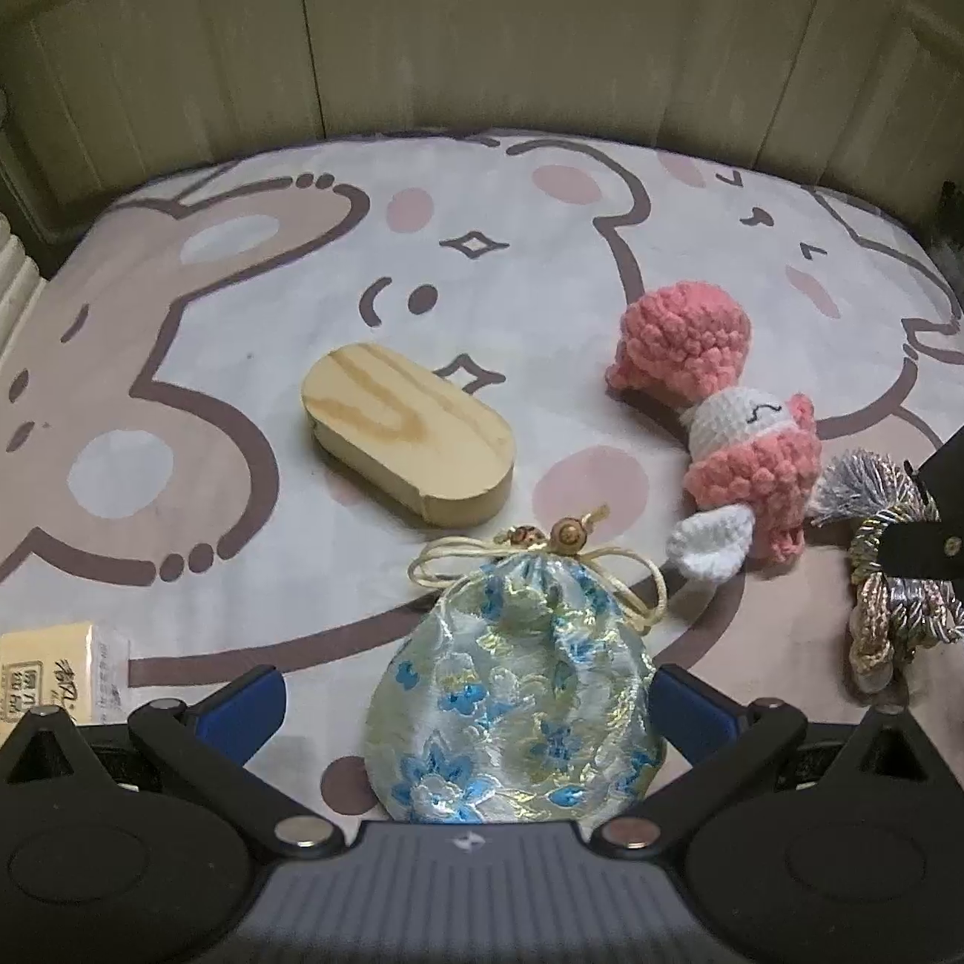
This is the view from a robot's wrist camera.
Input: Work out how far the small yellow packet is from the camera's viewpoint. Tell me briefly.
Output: Looks like 155 mm.
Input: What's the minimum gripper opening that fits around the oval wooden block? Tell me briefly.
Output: Somewhere near 48 mm.
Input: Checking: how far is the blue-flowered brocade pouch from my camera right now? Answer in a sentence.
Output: I'd estimate 151 mm.
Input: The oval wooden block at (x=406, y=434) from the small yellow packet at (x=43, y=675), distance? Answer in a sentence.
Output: I get 165 mm.
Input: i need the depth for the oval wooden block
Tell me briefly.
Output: Looks like 197 mm.
